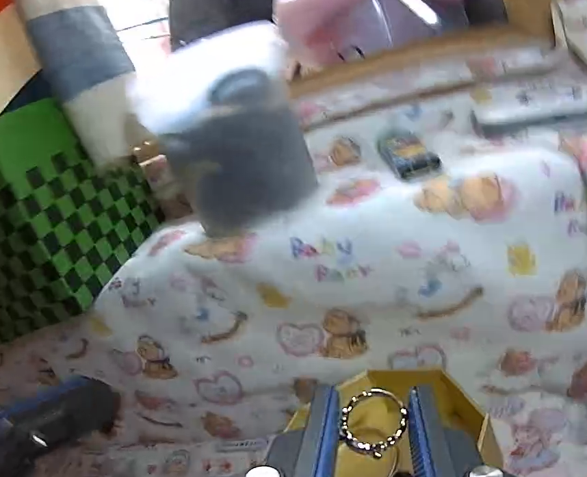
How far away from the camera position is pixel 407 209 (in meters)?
0.186

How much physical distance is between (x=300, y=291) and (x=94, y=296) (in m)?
0.135

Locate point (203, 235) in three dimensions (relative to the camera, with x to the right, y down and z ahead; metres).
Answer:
(-0.055, -0.002, 0.252)

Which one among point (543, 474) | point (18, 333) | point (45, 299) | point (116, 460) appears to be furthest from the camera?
point (116, 460)

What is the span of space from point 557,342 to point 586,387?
0.053 meters

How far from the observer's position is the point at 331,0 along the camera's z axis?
327 millimetres

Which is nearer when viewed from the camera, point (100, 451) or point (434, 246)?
point (434, 246)

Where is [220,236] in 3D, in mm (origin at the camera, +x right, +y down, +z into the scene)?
(-41, -2, 233)

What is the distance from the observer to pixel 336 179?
0.247 meters

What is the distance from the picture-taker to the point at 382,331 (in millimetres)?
221

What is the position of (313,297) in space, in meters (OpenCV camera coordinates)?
(0.010, 0.030, 0.215)

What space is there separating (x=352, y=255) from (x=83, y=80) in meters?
0.202

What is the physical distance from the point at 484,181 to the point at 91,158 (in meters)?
0.248

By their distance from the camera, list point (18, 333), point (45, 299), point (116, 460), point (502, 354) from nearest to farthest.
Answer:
point (502, 354)
point (45, 299)
point (18, 333)
point (116, 460)

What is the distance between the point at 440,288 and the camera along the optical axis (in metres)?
0.195

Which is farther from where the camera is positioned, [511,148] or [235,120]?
[235,120]

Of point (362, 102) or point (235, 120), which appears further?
point (362, 102)

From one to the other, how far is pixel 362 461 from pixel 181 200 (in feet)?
0.775

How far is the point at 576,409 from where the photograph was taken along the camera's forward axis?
7.46 inches

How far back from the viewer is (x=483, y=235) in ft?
0.591

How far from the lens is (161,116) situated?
0.209 meters

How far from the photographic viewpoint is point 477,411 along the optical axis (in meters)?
0.171

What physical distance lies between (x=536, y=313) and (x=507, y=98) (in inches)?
5.29
